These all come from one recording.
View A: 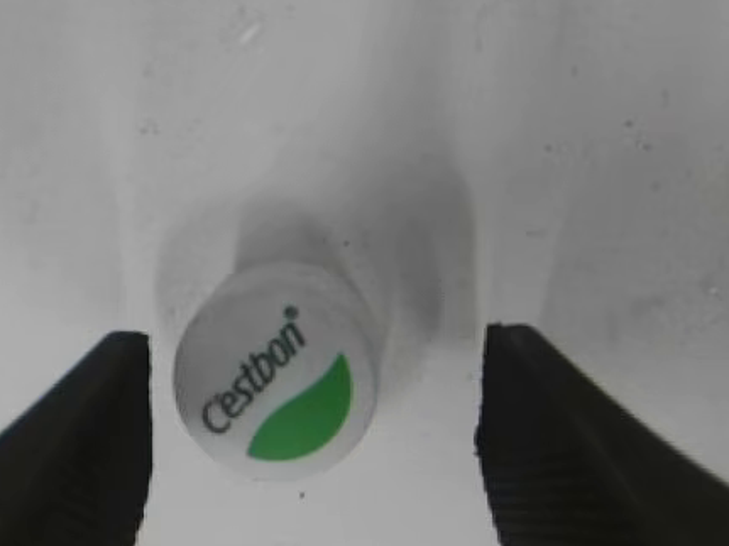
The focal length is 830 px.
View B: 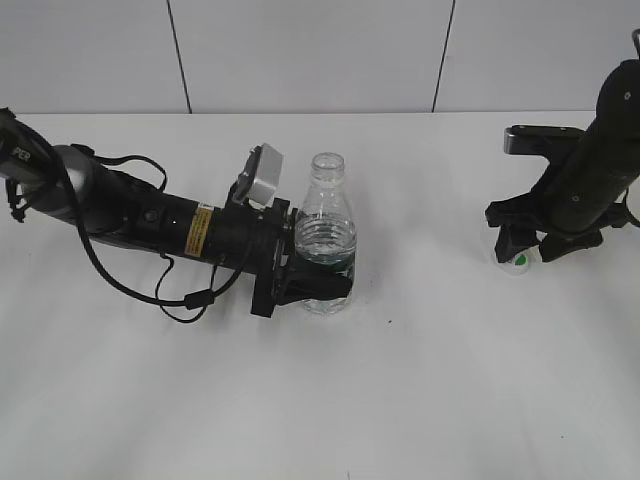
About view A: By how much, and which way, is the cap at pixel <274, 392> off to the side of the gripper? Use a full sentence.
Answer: Measured left/right from the fingertips, the cap at pixel <274, 392> sits 0.6 cm to the left.
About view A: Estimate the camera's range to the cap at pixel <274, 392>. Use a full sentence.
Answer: In camera coordinates, the cap at pixel <274, 392> has a depth of 11.9 cm.
